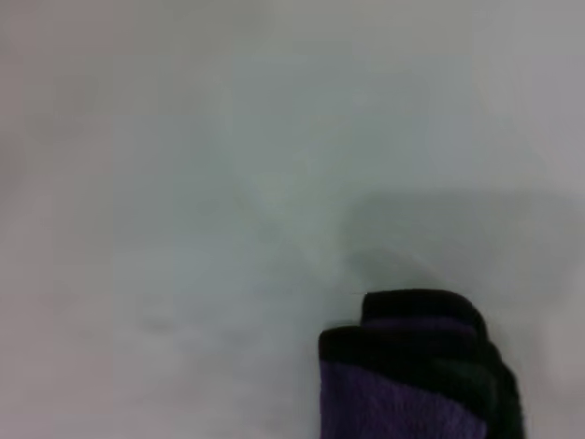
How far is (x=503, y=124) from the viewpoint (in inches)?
7.99

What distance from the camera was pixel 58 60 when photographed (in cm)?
21.4

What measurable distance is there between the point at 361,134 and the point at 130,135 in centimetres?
8.5

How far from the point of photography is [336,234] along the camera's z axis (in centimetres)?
20.6

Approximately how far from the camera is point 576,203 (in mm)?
206

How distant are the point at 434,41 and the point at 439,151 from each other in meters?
0.04

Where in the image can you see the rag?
(414, 388)

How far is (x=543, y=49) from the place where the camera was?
200mm

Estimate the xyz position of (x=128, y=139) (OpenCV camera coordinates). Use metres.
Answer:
(-0.061, -0.030, 0.211)

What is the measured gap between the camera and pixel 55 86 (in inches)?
8.46

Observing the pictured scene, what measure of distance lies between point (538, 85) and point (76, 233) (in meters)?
0.18

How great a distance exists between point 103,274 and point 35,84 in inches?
3.00

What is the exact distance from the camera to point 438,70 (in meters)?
0.20

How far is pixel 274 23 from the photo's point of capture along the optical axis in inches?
7.97

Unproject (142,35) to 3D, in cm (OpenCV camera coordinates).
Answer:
(-5.4, -6.7, 20.8)
